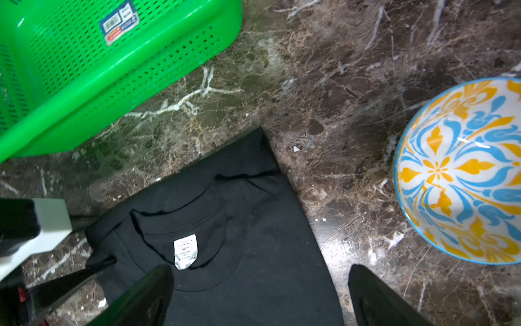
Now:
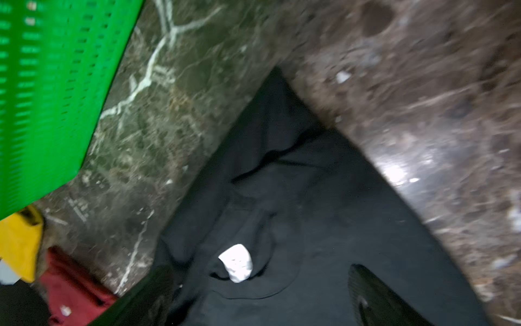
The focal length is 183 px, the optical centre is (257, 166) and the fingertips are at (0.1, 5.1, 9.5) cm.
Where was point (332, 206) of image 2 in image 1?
[271, 220]
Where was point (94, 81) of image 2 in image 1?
[138, 90]
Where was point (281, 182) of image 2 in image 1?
[244, 195]
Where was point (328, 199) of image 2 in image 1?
[269, 215]
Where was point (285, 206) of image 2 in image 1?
[241, 213]
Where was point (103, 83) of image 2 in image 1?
[141, 94]
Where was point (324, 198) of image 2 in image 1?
[267, 213]
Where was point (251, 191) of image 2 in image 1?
[224, 192]
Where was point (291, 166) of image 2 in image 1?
[253, 186]
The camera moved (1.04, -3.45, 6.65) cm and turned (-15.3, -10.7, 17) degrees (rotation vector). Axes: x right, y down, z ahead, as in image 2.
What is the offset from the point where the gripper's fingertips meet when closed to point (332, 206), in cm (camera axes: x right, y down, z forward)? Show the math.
In image 1: (271, 220)
Lens distortion: small
With the camera's turn undone = (271, 220) rotated by (15.3, 10.7, -17) degrees = (313, 160)
Shift in y = 160 - 206 = -46 px
Pixels from centre = 160 - 166 = -6 px
Depth = (focal length × move down - pixels from centre × move ahead) / shift = (183 × (-3.45) - (-6) × 6.65) / (-46) = (-631.35 - (-39.9)) / (-46) = -591.45 / (-46) = 12.9 cm
Right of the camera ≈ 5.2 cm
Down from the camera ≈ 2.6 cm
Offset = (right, down, depth) - fingertips = (5.2, 2.6, 12.9) - (0.1, 5.1, 9.5) = (5.1, -2.5, 3.4) cm
Between the fingers? no
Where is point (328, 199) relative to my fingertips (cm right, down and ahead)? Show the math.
In image 1: (269, 215)
Lens distortion: small
With the camera's turn undone = (269, 215) rotated by (15.3, 10.7, -17) degrees = (310, 156)
Shift in y = 156 - 199 = -43 px
Pixels from centre = 156 - 166 = -10 px
Depth = (focal length × move down - pixels from centre × move ahead) / shift = (183 × (-3.45) - (-10) × 6.65) / (-43) = (-631.35 - (-66.5)) / (-43) = -564.85 / (-43) = 13.1 cm
Right of the camera ≈ 5.1 cm
Down from the camera ≈ 2.2 cm
Offset = (right, down, depth) - fingertips = (5.1, 2.2, 13.1) - (0.1, 5.1, 9.5) = (5.0, -2.9, 3.6) cm
Between the fingers? no
